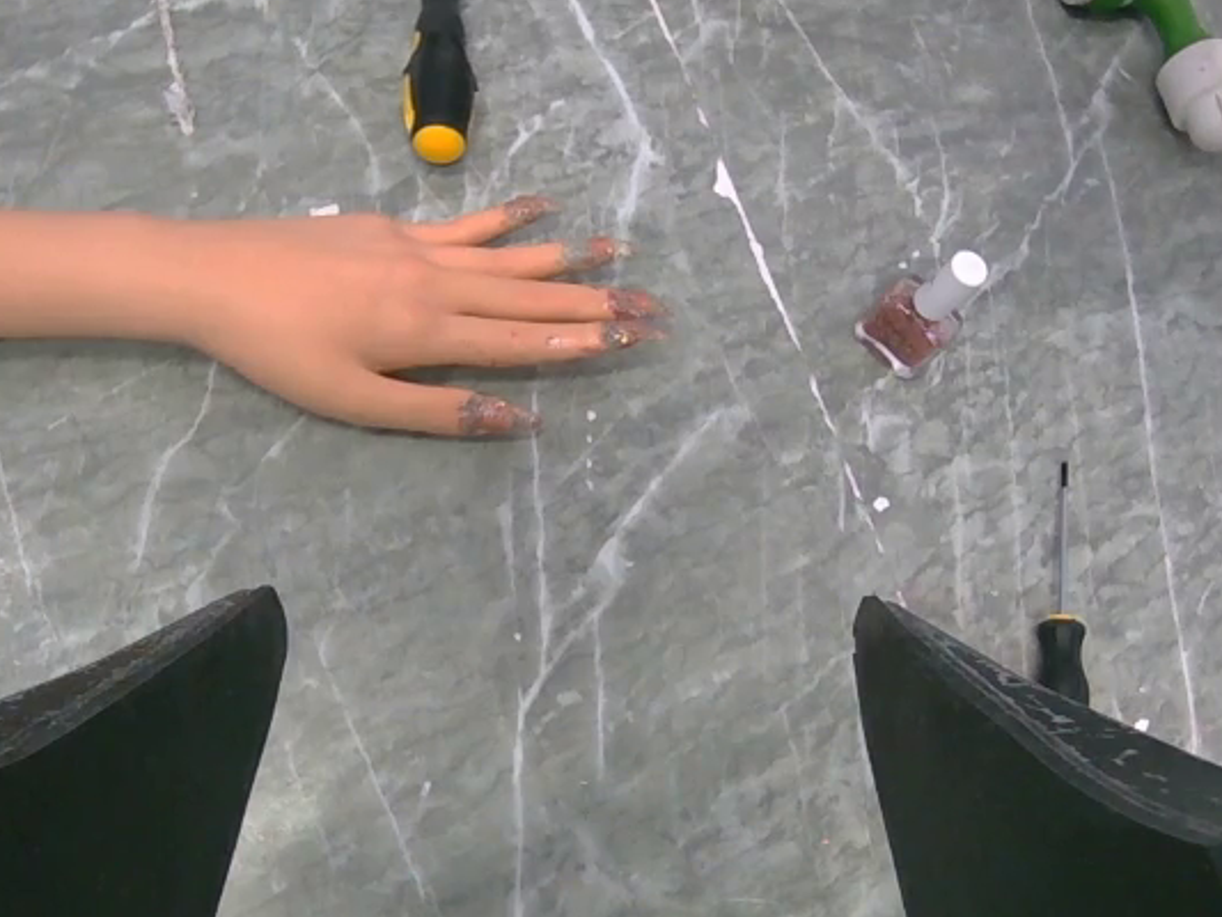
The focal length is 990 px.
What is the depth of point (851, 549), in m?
0.41
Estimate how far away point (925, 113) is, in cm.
49.7
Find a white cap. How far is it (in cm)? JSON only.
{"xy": [957, 283], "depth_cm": 38.2}
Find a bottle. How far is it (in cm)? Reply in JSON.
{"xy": [911, 328], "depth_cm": 42.6}
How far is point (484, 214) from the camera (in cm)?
40.3
